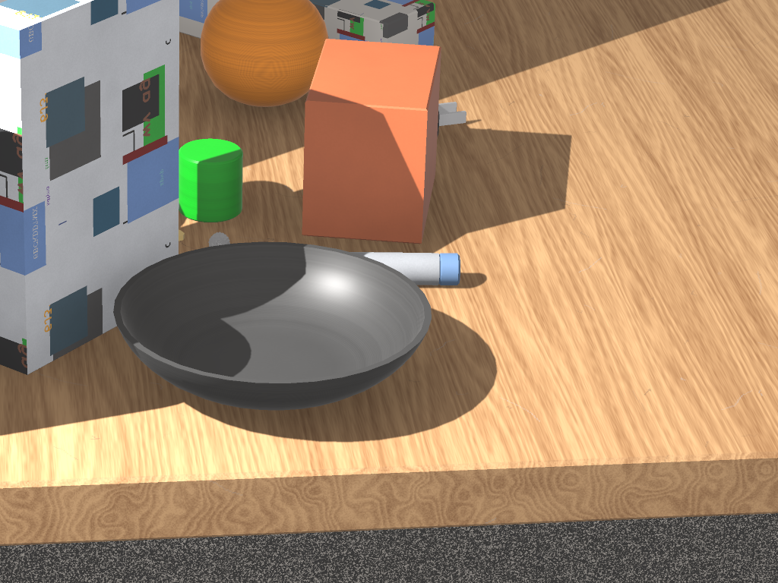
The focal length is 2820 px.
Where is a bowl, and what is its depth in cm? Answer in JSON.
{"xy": [272, 323], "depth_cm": 125.3}
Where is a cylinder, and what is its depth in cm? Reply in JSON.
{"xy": [210, 180], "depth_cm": 134.8}
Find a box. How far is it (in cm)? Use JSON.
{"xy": [371, 141], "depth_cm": 132.4}
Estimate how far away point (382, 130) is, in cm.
132.1
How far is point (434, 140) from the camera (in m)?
1.386
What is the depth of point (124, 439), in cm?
116.3
